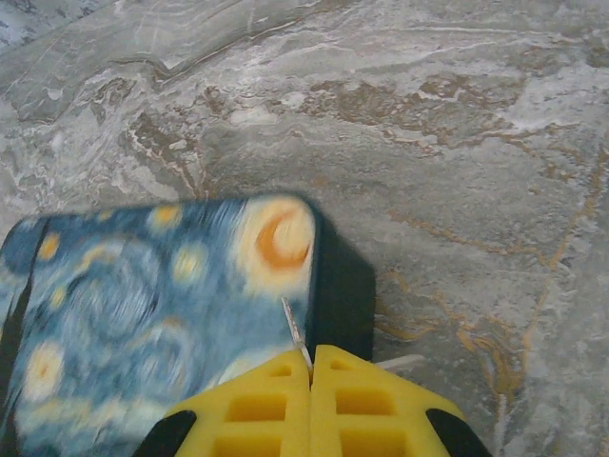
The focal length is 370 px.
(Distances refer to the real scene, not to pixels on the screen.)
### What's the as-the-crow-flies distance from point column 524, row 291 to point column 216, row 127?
approx 21.2 cm

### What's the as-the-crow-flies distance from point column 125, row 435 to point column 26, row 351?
approx 6.6 cm

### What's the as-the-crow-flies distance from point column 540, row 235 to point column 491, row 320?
approx 4.2 cm

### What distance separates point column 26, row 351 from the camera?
Roughly 15.0 cm from the viewpoint.

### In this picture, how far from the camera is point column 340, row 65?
23.3 cm from the camera.

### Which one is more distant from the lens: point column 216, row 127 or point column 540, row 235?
My answer is point column 216, row 127.

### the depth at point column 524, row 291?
15.2 cm or so.

